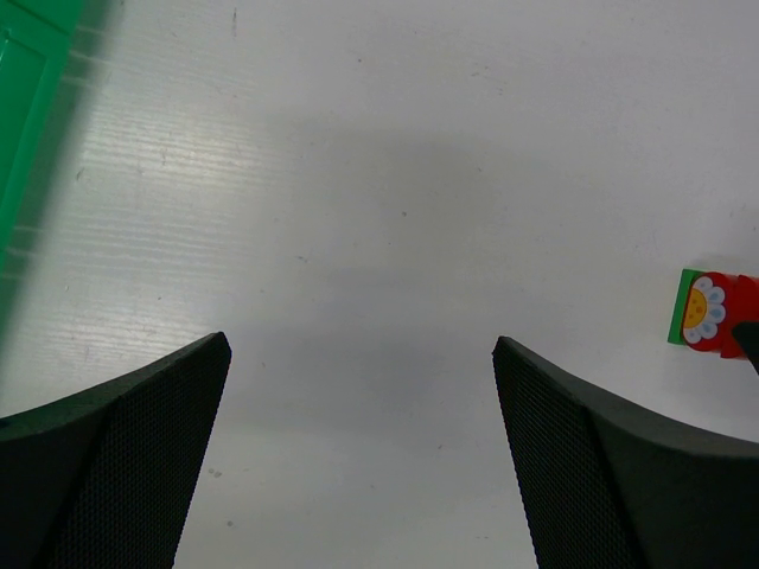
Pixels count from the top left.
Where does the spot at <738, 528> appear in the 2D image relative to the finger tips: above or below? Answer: below
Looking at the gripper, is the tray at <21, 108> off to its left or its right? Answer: left
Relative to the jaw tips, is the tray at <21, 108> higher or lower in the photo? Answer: higher
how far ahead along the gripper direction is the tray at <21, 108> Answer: around 13.8cm
